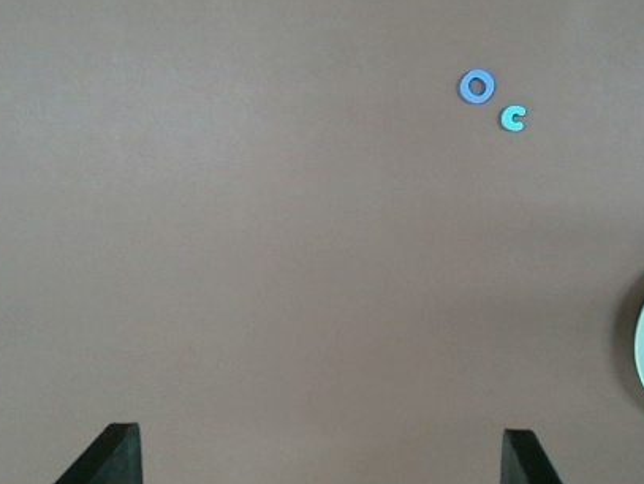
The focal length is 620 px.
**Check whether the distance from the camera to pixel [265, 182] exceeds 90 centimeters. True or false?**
false

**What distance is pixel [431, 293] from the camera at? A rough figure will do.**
64 centimeters

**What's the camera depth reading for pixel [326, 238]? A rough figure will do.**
63 centimeters

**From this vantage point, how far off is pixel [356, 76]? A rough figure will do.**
61 centimeters

